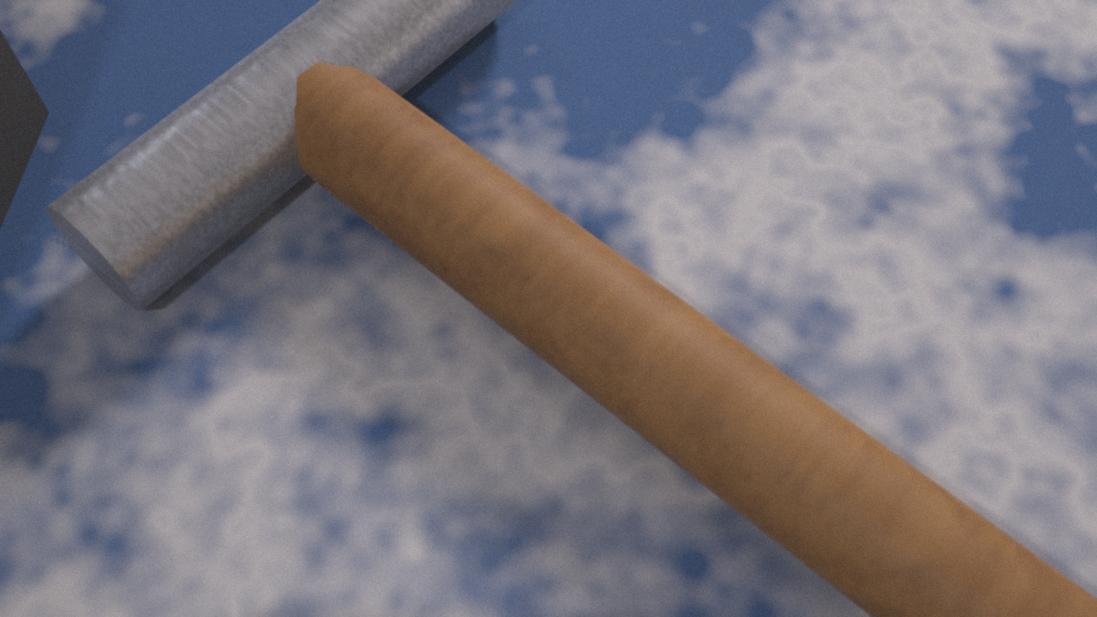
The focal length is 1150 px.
Which has the larger depth value, the spot at (98, 150) or the spot at (12, 554)?
1) the spot at (12, 554)
2) the spot at (98, 150)
Answer:
2
Which has the larger depth value, the spot at (307, 58) or the spot at (827, 575)?
1) the spot at (307, 58)
2) the spot at (827, 575)
Answer:
1
Which has the larger depth value, the spot at (133, 252) or the spot at (87, 168)?
1) the spot at (133, 252)
2) the spot at (87, 168)
Answer:
2
How far apart are the spot at (98, 150) and the spot at (12, 554) in real space, point to point?
1) 9 cm
2) 4 cm
Answer:
1
Depth reading at the spot at (150, 151)?
1) 43 cm
2) 22 cm
3) 84 cm
4) 11 cm
Answer:
2
Between the spot at (150, 151) and the spot at (133, 252), how far is it?
Answer:
2 cm.
What is the true 3D distance from the spot at (87, 168) to the spot at (307, 58)?
1) 3 cm
2) 11 cm
3) 6 cm
4) 2 cm
Answer:
3
